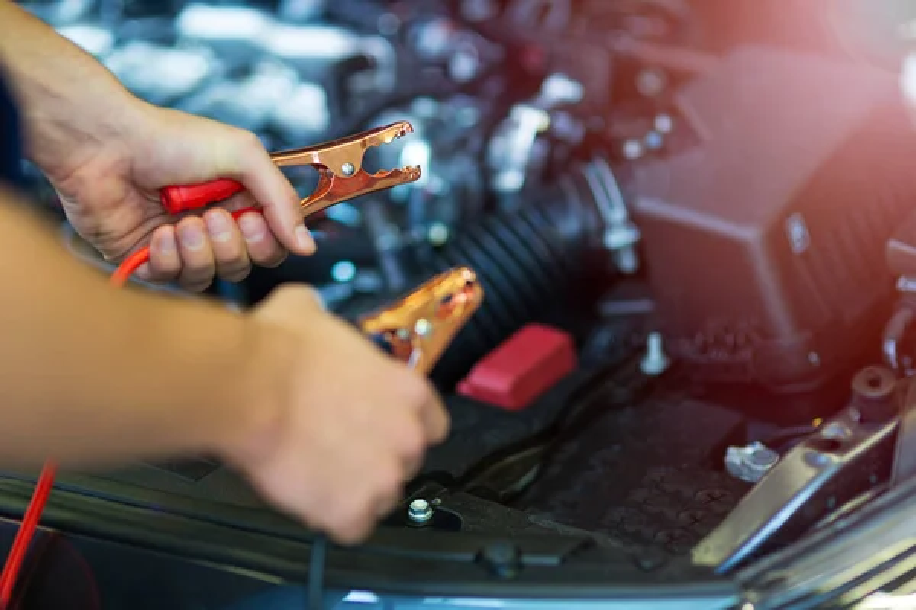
Input: Edge to edge, how wide is the plastic engine component at [521, 368]? Report lengths in centimetres.
Output: 4.6 cm.
Input: Tell me how long the alligator clip at [328, 170] is, end to end. Report lengths in centimetres.
Output: 14.8 cm.
Input: The plastic engine component at [521, 368] is how far from the black rubber hose at [518, 272]? Report lengths in centimetres.
Output: 12.1 cm.
